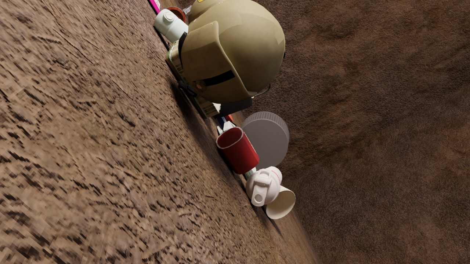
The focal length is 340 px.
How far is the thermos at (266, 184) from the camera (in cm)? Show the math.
Opposite edges: (262, 168), (262, 206)
Real span across the view ~ 11.2 cm
Span in the image = 206 - 168 = 38 px
Depth = focal length * real span / span in the image = 340 * 11.2 / 38 = 100.2 cm
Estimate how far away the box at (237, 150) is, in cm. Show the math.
Opposite edges: (224, 123), (255, 171)
Real span across the view ~ 18.3 cm
Span in the image = sqrt((255 - 224)**2 + (171 - 123)**2) = 57 px
Depth = focal length * real span / span in the image = 340 * 18.3 / 57 = 109.2 cm
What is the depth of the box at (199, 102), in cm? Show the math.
Opposite edges: (170, 47), (214, 115)
Real span across the view ~ 21.6 cm
Span in the image = sqrt((214 - 170)**2 + (115 - 47)**2) = 81 px
Depth = focal length * real span / span in the image = 340 * 21.6 / 81 = 90.7 cm
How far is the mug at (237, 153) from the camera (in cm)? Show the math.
Opposite edges: (225, 131), (249, 171)
Real span across the view ~ 12.7 cm
Span in the image = sqrt((249 - 225)**2 + (171 - 131)**2) = 47 px
Depth = focal length * real span / span in the image = 340 * 12.7 / 47 = 91.9 cm
